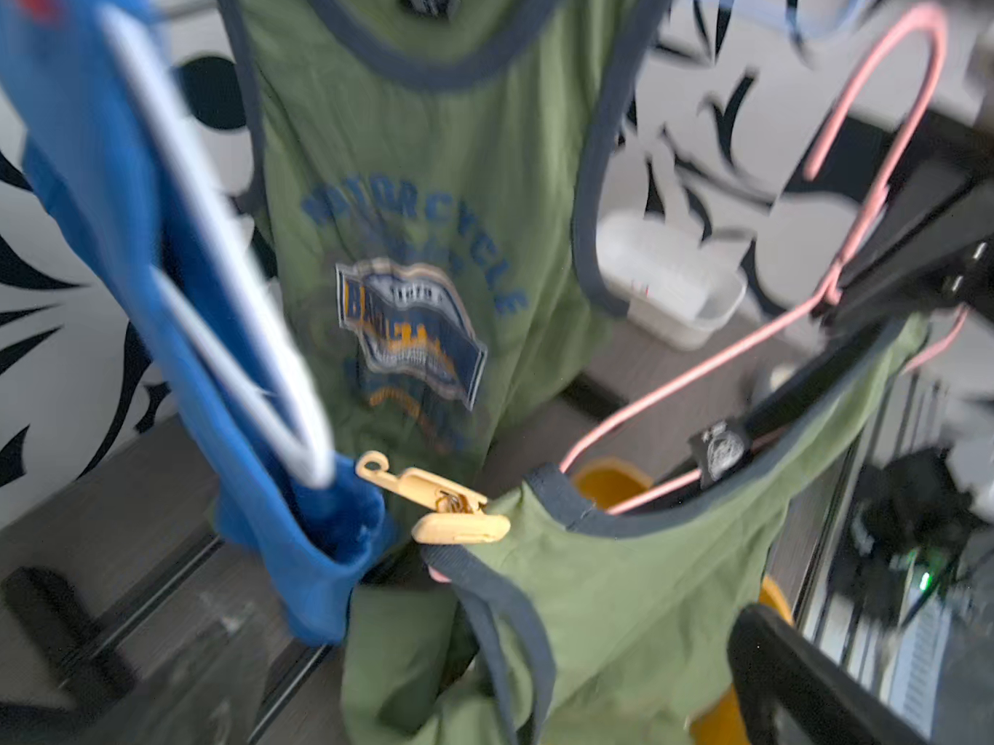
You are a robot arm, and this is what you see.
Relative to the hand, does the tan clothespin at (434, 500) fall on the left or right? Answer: My answer: left.
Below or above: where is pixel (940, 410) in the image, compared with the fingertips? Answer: Pixel (940, 410) appears above the fingertips in the image.
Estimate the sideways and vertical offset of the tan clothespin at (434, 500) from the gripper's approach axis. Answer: The gripper should go 2.6 cm left and 7.3 cm down.
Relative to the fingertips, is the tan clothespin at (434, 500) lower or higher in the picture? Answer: The tan clothespin at (434, 500) is higher in the picture.
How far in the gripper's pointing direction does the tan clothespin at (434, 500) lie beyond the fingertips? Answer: 11.6 cm along the approach axis.
